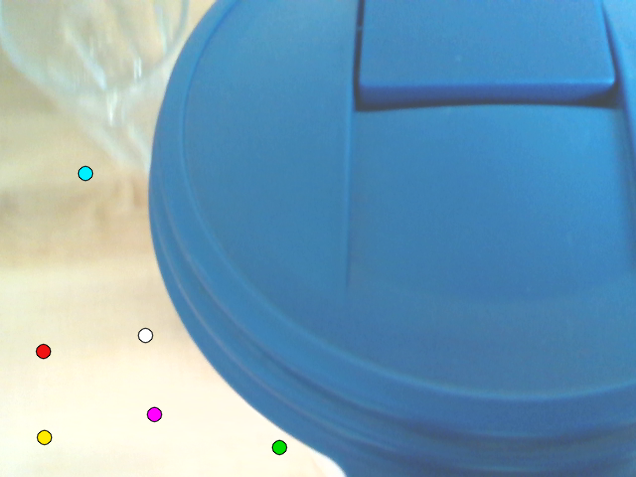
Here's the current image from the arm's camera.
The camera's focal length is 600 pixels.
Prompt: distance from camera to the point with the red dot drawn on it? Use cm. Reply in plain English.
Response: I'd estimate 36.9 cm.

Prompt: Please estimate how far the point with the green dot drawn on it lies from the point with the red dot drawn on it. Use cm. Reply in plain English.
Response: Best guess: 15.4 cm.

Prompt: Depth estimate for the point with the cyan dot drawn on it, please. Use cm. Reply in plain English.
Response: I'd say 39.7 cm.

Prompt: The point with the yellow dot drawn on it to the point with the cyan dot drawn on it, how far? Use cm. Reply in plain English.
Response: Straight line: 16.4 cm.

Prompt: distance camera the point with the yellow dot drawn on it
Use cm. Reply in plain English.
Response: It's roughly 35.4 cm from the lens.

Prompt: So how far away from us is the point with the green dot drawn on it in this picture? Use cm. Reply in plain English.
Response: Depth: 35.8 cm.

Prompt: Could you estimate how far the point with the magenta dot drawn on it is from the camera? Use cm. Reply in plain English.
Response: Looks like 35.8 cm.

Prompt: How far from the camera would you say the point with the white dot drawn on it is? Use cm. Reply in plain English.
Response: It's roughly 37.0 cm from the lens.

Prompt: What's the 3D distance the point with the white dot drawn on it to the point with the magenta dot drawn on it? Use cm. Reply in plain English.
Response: roughly 4.7 cm

